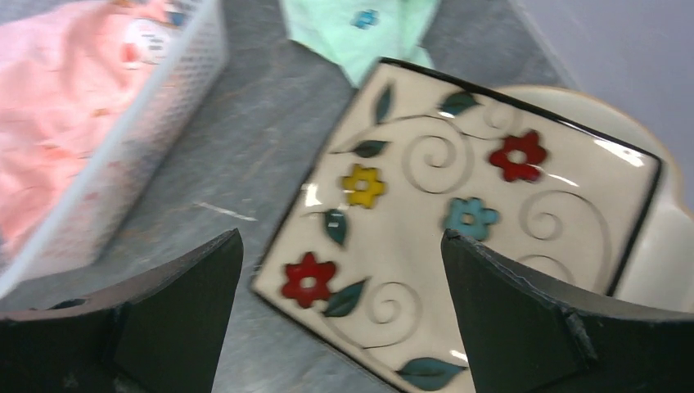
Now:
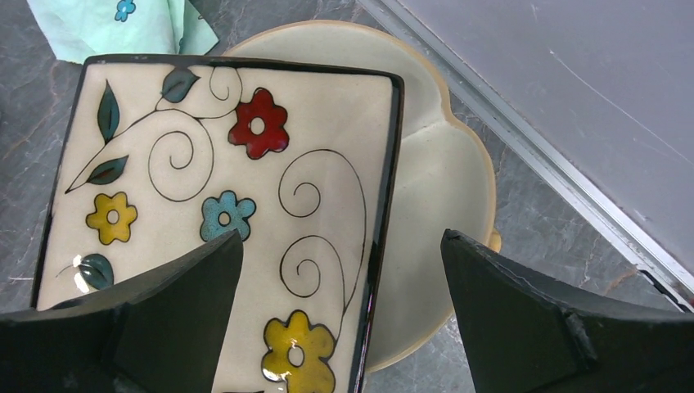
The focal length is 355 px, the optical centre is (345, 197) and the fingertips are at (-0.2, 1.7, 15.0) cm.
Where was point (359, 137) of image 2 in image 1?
[611, 195]
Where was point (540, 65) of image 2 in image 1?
out of view
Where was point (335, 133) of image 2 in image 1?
[588, 185]
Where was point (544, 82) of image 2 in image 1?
out of view
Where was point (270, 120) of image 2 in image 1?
[531, 156]
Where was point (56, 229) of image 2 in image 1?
[313, 179]
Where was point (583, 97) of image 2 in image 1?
out of view
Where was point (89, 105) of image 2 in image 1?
[372, 93]
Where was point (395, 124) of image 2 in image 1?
[648, 195]
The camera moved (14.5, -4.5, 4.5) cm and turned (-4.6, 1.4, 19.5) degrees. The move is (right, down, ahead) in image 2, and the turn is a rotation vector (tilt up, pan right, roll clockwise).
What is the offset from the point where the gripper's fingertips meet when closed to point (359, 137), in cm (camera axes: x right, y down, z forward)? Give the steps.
Same point in image 1: (611, 195)
Lens distortion: small
Without the rotation = (611, 195) rotated by (4.6, -1.4, -19.5) degrees = (581, 80)
Disparity in x = 581 − 359 = 222 px
Pixels from centre = 581 − 345 = 236 px
Depth = (focal length × move right − pixels from centre × move ahead) / disparity = (355 × 14.5 − 236 × 4.5) / 222 = (5147.5 − 1062) / 222 = 4085.5 / 222 = 18.4 cm
Right of the camera = (x − centre x) × depth / focal length = (359 − 345) × 18.4 / 355 = 0.7 cm
Down from the camera = (y − centre y) × depth / focal length = (137 − 197) × 18.4 / 355 = -3.1 cm
Offset = (right, down, depth) − fingertips = (0.7, -3.1, 18.4) − (-0.2, 1.7, 15.0) = (0.9, -4.8, 3.4) cm
Is that point where the fingertips would close? no
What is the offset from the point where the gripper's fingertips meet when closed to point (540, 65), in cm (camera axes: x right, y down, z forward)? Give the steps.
Same point in image 1: out of view, so can't triangulate
Depth ≈ 24.1 cm
Right of the camera ≈ 13.4 cm
Down from the camera ≈ -9.1 cm
Offset = (right, down, depth) − fingertips = (13.4, -9.1, 24.1) − (-0.2, 1.7, 15.0) = (13.6, -10.8, 9.1) cm
Is that point where the fingertips would close? no
